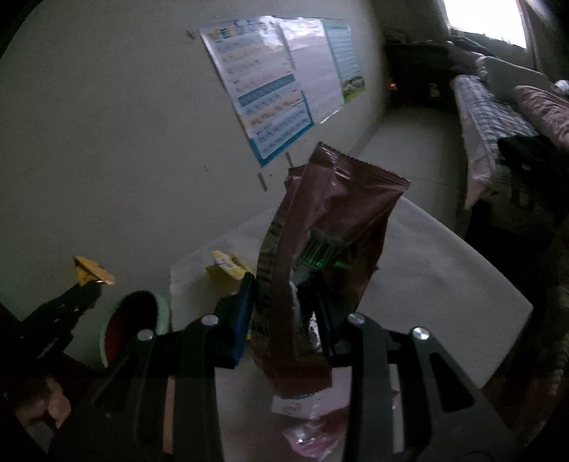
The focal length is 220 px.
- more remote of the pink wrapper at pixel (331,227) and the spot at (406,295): The spot at (406,295).
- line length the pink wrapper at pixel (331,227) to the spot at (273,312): 0.051 m.
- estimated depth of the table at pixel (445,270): 0.269 m.
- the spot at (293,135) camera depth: 0.909 m.
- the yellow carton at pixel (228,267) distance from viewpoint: 0.370 m.
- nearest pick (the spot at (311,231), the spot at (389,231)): The spot at (311,231).
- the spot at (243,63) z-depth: 0.618 m.
